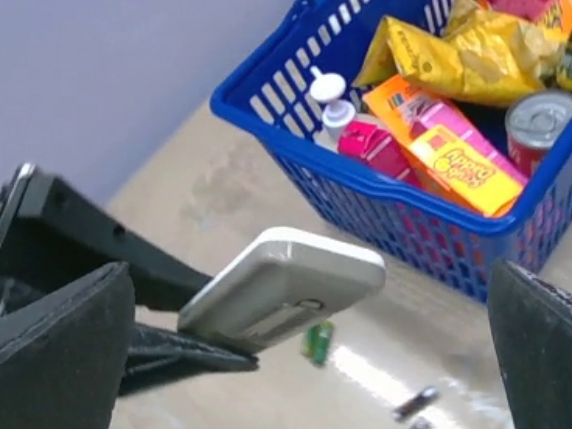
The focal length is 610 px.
1. Is point (333, 328) further away from the camera than point (111, 55)?
(A) Yes (B) No
(B)
2. What distance is point (372, 254) from the camera at?
(A) 451 millimetres (B) 218 millimetres (C) 313 millimetres
(B)
3. How far back from the lens is point (454, 244)?
(A) 296 millimetres (B) 460 millimetres
(B)
4. Please report the distance between the lens and point (101, 376).
(A) 130 millimetres (B) 73 millimetres (C) 41 millimetres
(A)
5. More than 800 millimetres between the camera and point (449, 86)?
(A) No (B) Yes
(A)
6. What's the depth to point (422, 104)?
(A) 1251 millimetres (B) 588 millimetres
(B)
